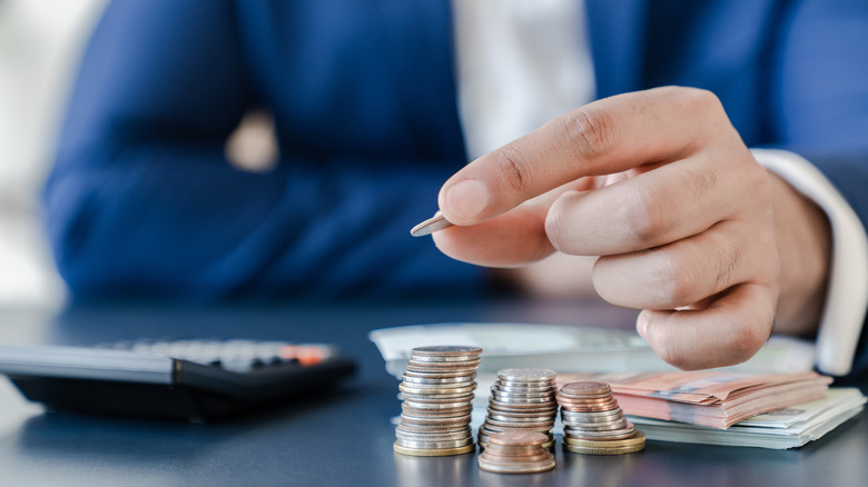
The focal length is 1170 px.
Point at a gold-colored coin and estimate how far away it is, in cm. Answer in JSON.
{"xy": [607, 441], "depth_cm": 36.3}
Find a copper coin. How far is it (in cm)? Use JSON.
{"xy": [518, 438], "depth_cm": 35.3}
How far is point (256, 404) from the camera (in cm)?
43.4
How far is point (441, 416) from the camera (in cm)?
37.2
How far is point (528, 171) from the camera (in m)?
0.404
